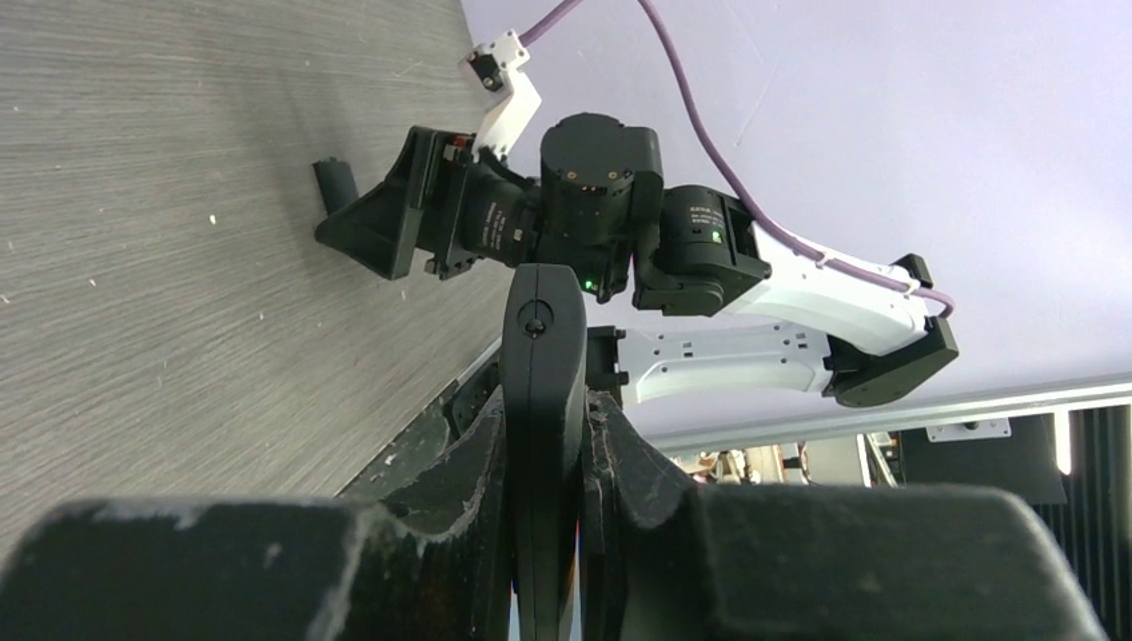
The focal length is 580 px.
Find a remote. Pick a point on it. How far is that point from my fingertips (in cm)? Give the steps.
Where the fingertips would meet: pixel (553, 393), depth ≈ 14.9 cm
Remote: pixel (547, 389), depth ≈ 8.9 cm
Ahead = object depth - fingertip depth = 8.9 - 14.9 = -6.0 cm
Right of the fingertips ≈ 0.0 cm
Down from the fingertips ≈ -0.8 cm
Straight-line distance = √(ahead² + right² + down²) = √((-6.0)² + 0.0² + (-0.8)²) = 6.1 cm
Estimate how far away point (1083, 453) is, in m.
3.686
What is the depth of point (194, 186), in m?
0.324
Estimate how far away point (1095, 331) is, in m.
0.738
